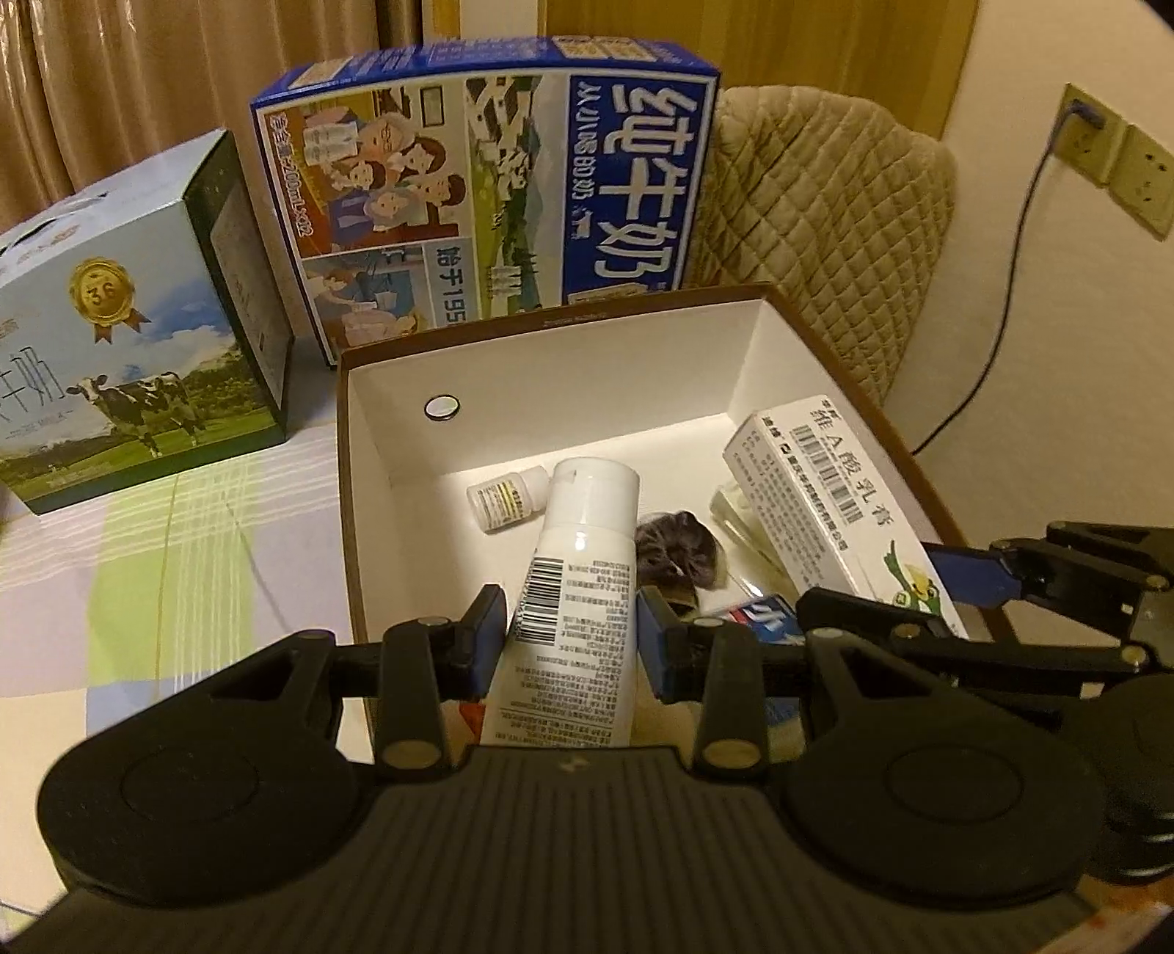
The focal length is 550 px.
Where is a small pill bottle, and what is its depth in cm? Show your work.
Position in the image: (507, 500)
Endpoints: (504, 474), (520, 523)
Size in pixels = sqrt((520 - 504)**2 + (523 - 474)**2) = 52 px
Actual size ~ 3.0 cm
Depth = focal length * actual size / size in pixels = 550 * 3.0 / 52 = 31.7 cm
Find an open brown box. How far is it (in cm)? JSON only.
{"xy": [557, 323], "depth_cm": 27.6}
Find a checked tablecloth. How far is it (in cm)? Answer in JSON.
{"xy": [175, 543], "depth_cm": 30.4}
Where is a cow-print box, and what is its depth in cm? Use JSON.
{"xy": [132, 323], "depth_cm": 23.6}
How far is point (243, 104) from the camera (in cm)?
80.1
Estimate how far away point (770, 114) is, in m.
0.356
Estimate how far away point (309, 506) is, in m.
0.331
